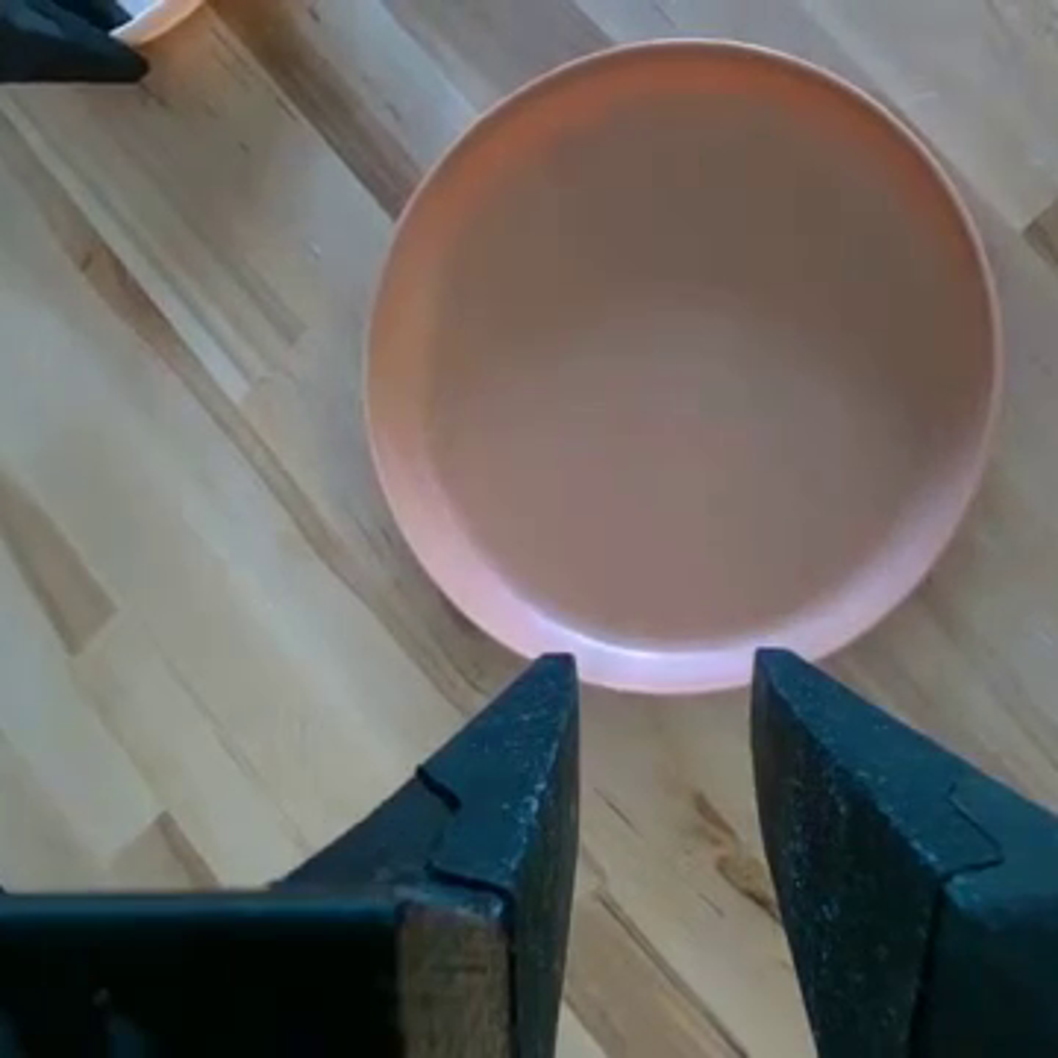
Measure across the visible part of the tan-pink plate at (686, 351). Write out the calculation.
Physical span: about 18.9 cm
Edge pixels: (368, 367), (1000, 367)
Apparent span = 1000 - 368 = 632 px
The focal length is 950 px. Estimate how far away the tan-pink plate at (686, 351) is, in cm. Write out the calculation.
Depth = focal length * physical span / apparent span = 950 * 18.9 / 632 = 28.4 cm
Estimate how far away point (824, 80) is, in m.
0.26
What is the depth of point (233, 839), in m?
0.36
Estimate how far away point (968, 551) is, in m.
0.27
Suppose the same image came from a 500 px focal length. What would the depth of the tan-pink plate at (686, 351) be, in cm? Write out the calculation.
Depth = focal length * physical span / apparent span = 500 * 18.9 / 632 = 15.0 cm
